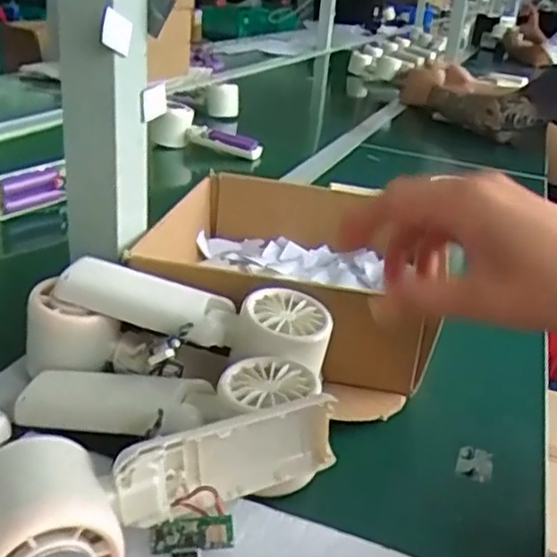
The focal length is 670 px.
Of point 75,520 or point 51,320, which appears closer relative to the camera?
point 75,520

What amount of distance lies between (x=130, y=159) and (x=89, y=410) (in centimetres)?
17.5

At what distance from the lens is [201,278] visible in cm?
42.5

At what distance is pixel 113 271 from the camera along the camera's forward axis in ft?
1.391

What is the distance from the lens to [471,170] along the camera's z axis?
1.116 metres

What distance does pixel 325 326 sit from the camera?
1.294 ft

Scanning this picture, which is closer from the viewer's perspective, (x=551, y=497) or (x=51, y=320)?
(x=51, y=320)

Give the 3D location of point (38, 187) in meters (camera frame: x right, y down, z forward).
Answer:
(-0.241, -0.092, 0.677)

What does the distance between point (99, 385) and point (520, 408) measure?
26.4cm

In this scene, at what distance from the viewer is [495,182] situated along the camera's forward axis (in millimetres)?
298

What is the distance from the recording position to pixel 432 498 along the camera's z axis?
365 millimetres

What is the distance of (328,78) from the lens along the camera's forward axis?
2210mm

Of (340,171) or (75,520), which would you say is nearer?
(75,520)

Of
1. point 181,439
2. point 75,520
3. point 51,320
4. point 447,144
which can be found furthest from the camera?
point 447,144

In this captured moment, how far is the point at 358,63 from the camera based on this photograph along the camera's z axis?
182.3 centimetres

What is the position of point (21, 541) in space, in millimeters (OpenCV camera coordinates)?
(-94, 97, 250)

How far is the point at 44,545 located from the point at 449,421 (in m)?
0.262

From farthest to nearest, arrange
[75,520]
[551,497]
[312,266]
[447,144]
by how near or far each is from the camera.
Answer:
1. [447,144]
2. [551,497]
3. [312,266]
4. [75,520]

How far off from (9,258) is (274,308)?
1.338 ft

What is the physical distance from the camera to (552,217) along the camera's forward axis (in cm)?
28.9

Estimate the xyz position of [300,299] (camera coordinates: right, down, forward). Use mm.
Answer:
(14, 13, 414)

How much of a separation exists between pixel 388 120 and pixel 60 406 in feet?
3.876

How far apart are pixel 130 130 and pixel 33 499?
0.855ft
